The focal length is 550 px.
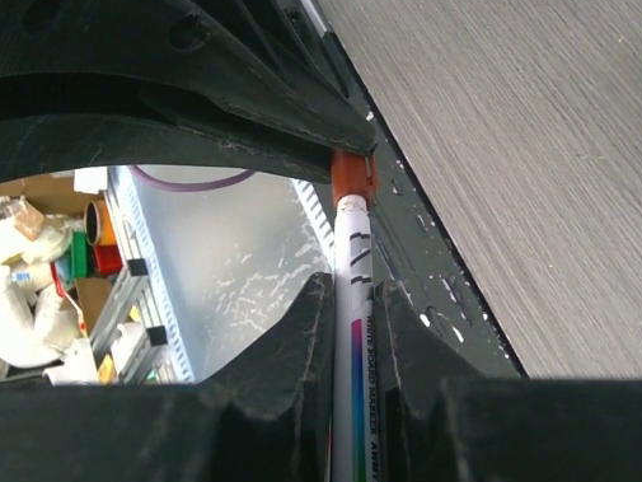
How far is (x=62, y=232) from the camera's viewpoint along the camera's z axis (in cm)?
300.6

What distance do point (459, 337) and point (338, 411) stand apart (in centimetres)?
32.3

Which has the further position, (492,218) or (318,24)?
(318,24)

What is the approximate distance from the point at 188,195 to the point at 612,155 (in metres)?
0.560

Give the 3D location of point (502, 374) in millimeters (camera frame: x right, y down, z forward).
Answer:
(129, 95, 383)

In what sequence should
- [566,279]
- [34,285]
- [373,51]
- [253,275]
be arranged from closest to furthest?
[566,279] < [373,51] < [253,275] < [34,285]

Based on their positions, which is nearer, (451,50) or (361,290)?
(361,290)

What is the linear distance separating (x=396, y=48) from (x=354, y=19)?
0.062m

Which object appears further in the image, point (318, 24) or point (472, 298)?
point (318, 24)

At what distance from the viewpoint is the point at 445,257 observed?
1.364 ft

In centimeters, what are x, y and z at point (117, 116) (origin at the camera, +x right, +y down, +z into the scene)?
(-4.1, -2.5, 11.5)

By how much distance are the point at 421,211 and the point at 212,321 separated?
0.374 metres

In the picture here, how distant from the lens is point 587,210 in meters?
0.326

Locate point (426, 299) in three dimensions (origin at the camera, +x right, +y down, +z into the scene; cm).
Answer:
(8.5, 4.6, 43.3)

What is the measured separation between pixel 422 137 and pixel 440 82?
45 mm

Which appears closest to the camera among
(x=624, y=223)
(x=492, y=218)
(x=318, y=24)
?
(x=624, y=223)

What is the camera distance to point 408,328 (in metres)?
0.102

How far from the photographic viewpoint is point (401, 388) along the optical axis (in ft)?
0.239

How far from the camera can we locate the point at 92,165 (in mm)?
124

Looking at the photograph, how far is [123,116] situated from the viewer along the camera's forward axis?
0.380 feet

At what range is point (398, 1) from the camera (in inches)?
17.24

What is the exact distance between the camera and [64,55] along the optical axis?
0.091 m

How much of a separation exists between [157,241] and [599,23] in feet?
2.226
